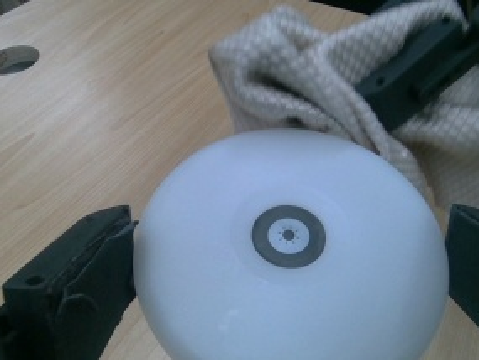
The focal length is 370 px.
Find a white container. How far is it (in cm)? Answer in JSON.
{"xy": [291, 295], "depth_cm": 7.5}
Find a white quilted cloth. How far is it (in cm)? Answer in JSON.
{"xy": [474, 152], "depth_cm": 12.7}
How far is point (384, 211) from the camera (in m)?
0.085
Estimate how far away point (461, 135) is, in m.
0.125
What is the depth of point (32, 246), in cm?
23.2
